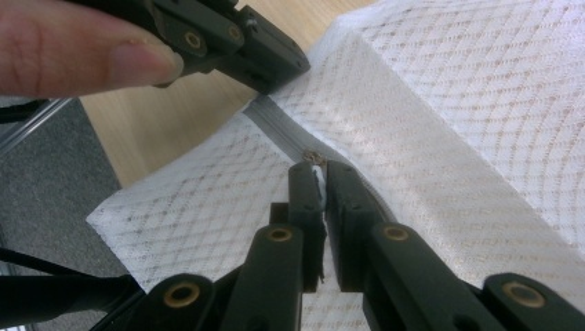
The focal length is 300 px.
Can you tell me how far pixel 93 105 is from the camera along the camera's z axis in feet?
0.587

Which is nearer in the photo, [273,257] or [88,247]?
[273,257]

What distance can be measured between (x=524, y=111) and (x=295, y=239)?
4.68 inches

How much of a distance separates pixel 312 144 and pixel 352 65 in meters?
0.041

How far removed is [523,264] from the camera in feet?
0.375

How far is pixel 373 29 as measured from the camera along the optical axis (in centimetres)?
13.6

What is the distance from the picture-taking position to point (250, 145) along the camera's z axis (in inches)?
5.70

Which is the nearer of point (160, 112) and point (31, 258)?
point (160, 112)

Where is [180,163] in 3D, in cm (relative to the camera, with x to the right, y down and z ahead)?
(-5.4, -0.1, 14.6)

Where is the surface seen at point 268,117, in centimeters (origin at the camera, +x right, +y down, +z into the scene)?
(-1.1, -2.3, 14.6)

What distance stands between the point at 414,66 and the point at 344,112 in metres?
0.037

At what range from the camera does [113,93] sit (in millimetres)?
177

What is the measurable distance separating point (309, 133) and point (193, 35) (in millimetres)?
69

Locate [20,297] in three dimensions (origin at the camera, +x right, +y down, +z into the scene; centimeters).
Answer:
(-23.2, 11.3, 25.5)

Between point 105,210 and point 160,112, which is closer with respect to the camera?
point 105,210

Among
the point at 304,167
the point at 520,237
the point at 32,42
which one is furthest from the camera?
the point at 520,237

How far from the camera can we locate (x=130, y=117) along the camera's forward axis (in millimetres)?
171

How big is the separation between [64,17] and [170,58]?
0.078 ft

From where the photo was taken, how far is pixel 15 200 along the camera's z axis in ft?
3.220

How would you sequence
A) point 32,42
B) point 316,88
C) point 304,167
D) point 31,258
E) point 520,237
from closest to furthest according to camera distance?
point 32,42 < point 304,167 < point 520,237 < point 316,88 < point 31,258

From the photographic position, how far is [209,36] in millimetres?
94

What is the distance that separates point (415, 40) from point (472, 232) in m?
0.086

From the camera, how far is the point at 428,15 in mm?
134
